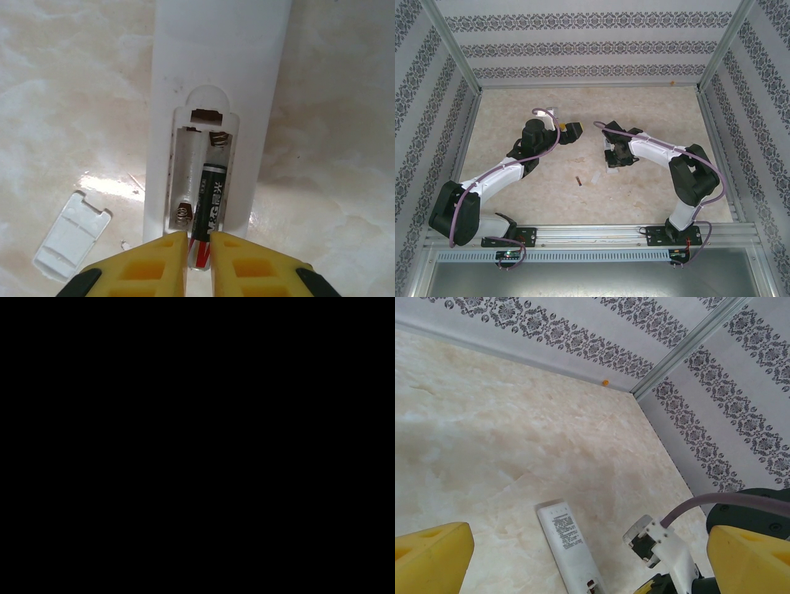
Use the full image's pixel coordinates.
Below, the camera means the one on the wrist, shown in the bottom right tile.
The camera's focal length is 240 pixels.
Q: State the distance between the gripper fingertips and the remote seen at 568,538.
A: 0.238 m away.
